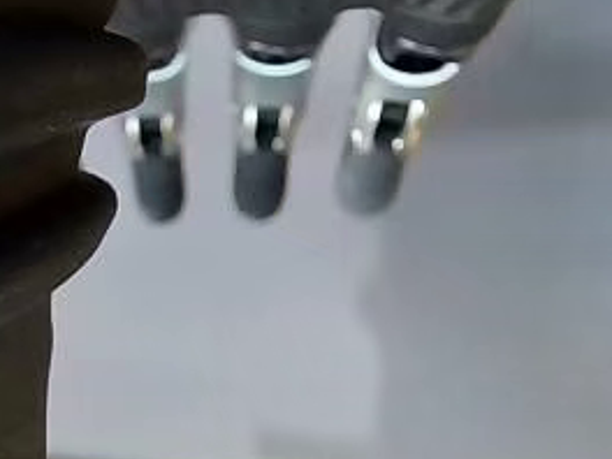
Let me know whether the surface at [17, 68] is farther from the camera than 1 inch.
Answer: yes
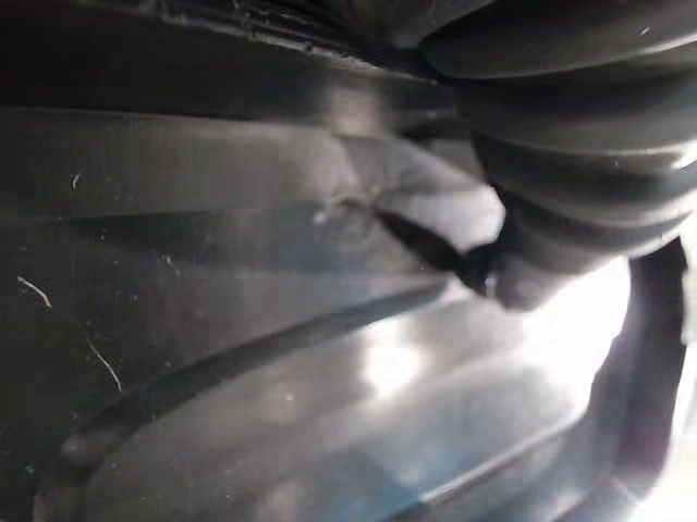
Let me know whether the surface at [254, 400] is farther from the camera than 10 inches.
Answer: no
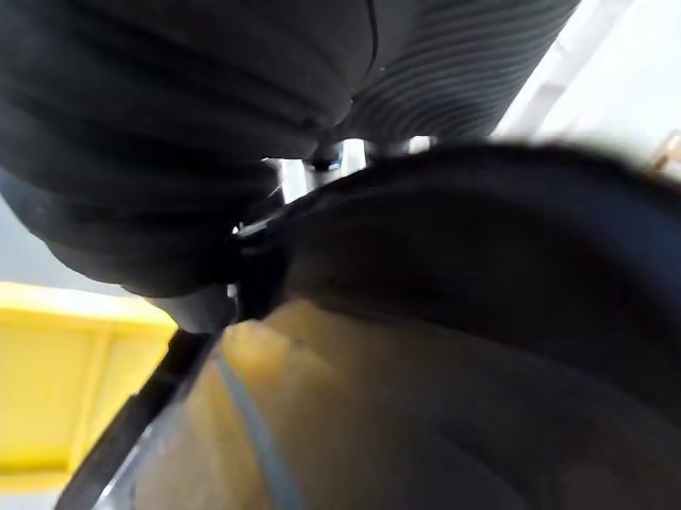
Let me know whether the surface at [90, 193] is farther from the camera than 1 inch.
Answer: yes
